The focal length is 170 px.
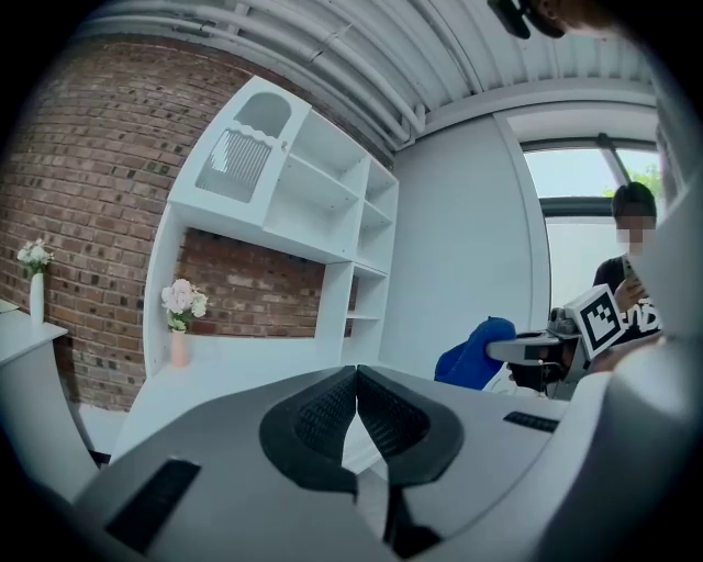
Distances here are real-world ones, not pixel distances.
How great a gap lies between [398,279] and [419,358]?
61.5 cm

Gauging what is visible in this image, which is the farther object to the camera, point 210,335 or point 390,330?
point 390,330

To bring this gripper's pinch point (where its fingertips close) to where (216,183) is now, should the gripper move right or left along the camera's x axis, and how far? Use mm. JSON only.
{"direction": "left", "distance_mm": 432}

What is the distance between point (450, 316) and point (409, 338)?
1.118ft

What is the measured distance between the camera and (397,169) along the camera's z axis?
149.3cm

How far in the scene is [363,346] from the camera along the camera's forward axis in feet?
3.250

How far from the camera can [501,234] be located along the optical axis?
81.1 centimetres

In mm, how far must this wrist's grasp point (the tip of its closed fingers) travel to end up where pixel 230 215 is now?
548

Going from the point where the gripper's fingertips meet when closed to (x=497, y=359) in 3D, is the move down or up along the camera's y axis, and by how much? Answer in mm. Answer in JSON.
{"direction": "down", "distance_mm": 57}

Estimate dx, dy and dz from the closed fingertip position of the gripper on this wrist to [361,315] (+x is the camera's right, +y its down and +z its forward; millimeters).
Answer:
(21, 118, 750)

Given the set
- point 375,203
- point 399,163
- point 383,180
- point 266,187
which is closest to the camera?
point 266,187

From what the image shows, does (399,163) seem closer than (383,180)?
No

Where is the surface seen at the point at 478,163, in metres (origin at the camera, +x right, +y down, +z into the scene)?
(0.924, -0.912, 0.926)

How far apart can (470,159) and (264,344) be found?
1.853 m

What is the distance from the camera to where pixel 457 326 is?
36.68 inches

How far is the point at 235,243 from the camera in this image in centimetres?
67.9

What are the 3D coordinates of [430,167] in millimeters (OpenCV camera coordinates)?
(651, -1025, 1225)

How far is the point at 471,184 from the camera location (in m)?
0.963

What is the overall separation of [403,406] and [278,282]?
0.887 metres

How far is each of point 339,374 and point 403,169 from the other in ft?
6.059

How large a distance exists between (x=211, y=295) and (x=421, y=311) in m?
1.233

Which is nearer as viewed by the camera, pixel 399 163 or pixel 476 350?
pixel 476 350

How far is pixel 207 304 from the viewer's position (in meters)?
0.597

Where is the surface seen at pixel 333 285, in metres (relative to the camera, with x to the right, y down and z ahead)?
(-0.118, 0.015, 0.844)

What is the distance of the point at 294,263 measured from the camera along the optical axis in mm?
896

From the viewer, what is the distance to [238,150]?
15.68 inches

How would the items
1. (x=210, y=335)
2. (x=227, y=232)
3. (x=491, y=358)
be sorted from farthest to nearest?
(x=210, y=335)
(x=227, y=232)
(x=491, y=358)
